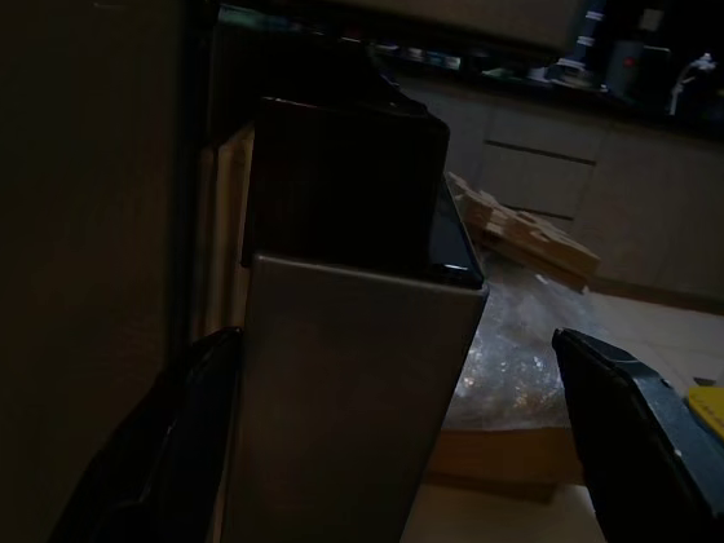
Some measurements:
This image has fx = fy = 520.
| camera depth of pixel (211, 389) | 0.089 meters |
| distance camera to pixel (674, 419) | 0.073 meters |
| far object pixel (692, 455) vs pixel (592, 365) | pixel (592, 365) |
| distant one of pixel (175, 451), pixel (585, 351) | pixel (585, 351) |
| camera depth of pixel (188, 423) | 0.077 meters |
